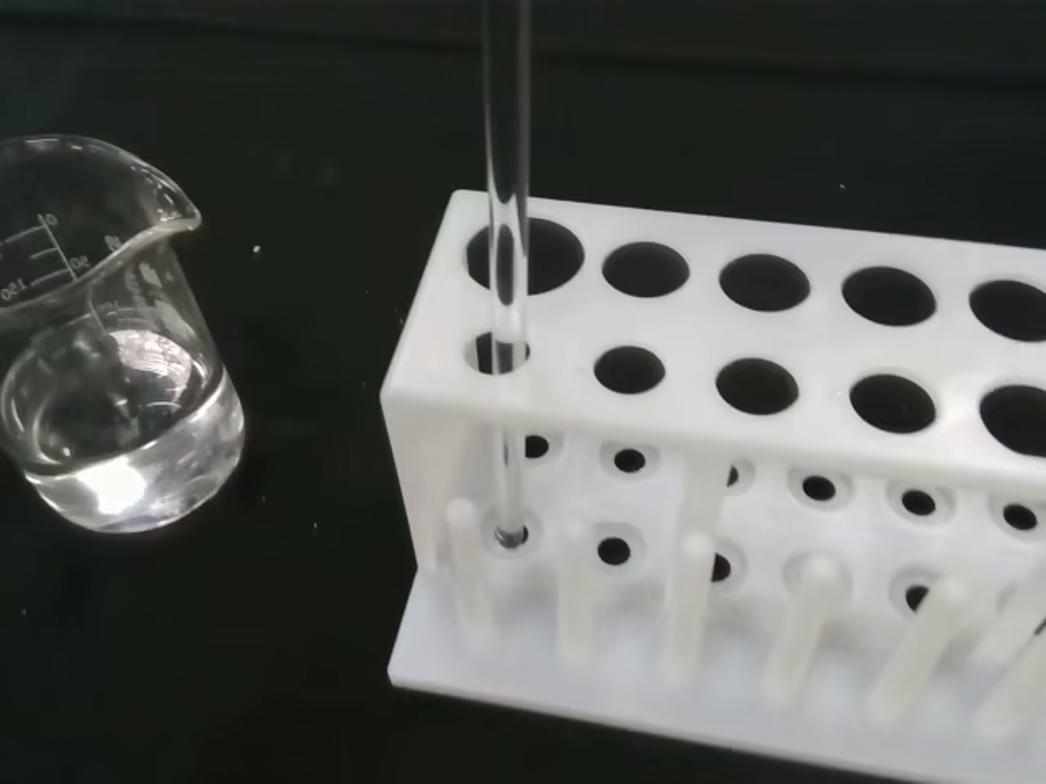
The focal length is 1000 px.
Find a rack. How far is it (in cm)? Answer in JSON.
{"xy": [719, 428], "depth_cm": 21.1}
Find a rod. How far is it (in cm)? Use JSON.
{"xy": [504, 245], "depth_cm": 20.6}
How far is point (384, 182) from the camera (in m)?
0.40
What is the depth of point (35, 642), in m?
0.28
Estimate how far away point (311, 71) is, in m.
0.45
